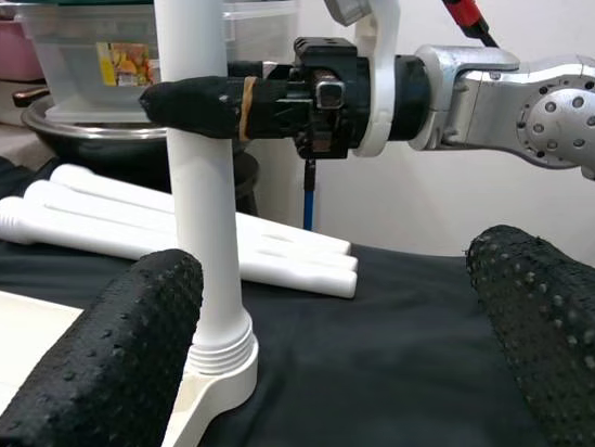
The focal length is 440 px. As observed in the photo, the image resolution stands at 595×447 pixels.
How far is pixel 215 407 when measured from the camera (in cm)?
29.1

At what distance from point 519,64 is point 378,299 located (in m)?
0.250

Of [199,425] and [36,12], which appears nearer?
[199,425]

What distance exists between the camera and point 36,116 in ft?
2.030

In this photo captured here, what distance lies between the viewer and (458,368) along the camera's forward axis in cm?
34.4

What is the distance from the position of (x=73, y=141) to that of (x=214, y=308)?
40.4 cm

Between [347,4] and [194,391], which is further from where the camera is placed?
[194,391]

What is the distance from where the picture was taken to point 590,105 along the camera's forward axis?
0.735ft

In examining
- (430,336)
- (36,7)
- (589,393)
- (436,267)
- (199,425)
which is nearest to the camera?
(589,393)

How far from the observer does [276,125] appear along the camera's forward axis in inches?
9.00

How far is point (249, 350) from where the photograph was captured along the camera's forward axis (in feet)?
1.016

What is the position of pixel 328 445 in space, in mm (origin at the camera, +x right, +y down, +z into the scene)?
(20, 143, 283)

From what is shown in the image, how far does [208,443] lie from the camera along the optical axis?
0.926 ft

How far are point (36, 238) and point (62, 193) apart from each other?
61mm

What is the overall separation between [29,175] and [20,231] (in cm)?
21.2

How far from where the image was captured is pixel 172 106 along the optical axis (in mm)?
227

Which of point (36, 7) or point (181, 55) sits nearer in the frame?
point (181, 55)

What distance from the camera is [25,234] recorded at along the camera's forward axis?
465 millimetres

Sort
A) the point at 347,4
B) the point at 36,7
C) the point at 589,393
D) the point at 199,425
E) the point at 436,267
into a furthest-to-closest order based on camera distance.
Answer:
the point at 36,7, the point at 436,267, the point at 199,425, the point at 347,4, the point at 589,393

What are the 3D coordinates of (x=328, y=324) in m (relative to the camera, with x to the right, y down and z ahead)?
(0.028, 0.089, 0.390)

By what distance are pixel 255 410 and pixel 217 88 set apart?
0.707 ft

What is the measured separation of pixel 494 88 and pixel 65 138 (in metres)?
0.528

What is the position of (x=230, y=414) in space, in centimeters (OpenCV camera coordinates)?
(-4.6, 13.1, 30.2)
